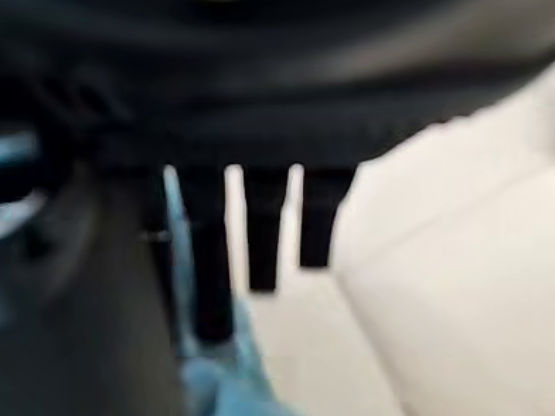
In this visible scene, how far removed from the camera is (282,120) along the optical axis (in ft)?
0.217

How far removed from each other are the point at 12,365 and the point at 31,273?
16mm

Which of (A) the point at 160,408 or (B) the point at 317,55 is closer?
(B) the point at 317,55

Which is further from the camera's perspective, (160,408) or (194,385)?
(194,385)

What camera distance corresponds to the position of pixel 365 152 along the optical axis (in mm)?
76

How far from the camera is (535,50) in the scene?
0.224 feet

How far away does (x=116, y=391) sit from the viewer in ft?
0.238

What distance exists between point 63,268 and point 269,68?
0.042 meters

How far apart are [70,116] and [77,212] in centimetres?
1.4

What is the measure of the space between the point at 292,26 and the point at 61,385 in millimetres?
64

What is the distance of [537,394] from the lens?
0.909 feet

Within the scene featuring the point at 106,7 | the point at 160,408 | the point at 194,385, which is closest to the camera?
the point at 106,7

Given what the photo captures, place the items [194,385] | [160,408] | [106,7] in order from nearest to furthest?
[106,7]
[160,408]
[194,385]

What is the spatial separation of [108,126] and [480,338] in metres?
0.294

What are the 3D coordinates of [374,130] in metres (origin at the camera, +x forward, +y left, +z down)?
(0.071, -0.015, -0.012)

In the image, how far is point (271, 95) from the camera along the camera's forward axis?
6.1cm

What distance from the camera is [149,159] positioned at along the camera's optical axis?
70 millimetres

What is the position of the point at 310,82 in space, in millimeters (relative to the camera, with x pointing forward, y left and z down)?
(61, -4, -17)

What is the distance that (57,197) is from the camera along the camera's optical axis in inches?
2.44

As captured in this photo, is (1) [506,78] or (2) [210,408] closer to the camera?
(1) [506,78]

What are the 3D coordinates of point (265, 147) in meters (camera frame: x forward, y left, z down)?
(0.072, 0.002, -0.010)

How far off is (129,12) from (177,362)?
0.211 feet

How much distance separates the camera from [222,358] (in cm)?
11.5
